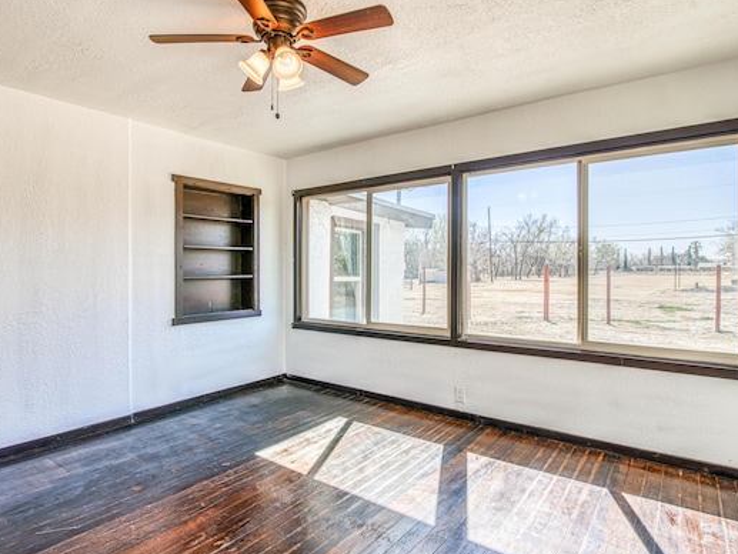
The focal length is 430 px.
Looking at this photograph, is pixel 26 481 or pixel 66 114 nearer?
pixel 26 481

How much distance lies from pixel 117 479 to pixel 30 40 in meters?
2.67

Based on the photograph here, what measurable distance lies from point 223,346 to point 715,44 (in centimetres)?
455

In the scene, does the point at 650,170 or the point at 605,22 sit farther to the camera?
the point at 650,170

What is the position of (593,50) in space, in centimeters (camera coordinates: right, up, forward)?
(134, 136, 263)

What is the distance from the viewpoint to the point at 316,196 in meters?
4.98

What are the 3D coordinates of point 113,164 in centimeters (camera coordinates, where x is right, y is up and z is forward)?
(-217, 95, 359)

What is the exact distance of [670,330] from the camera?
10.1 ft

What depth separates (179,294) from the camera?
4.07 m

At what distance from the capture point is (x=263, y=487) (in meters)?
2.64

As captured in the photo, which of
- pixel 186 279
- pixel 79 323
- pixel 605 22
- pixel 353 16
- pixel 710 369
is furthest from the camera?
pixel 186 279

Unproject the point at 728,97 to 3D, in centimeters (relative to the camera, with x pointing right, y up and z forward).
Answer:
(227, 113, 279)

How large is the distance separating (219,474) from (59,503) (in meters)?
0.88

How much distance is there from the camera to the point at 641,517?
7.74 ft

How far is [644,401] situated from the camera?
304cm

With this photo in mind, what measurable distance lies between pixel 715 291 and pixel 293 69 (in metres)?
3.00

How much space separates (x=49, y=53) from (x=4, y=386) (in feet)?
7.48

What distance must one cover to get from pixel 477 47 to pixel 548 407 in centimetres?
263

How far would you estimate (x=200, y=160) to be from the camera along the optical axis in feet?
14.0

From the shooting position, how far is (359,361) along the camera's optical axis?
14.8 ft

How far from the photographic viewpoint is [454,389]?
3.86m

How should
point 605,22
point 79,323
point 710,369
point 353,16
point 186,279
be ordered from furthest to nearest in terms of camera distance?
point 186,279 → point 79,323 → point 710,369 → point 605,22 → point 353,16

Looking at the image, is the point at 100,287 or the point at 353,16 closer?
the point at 353,16
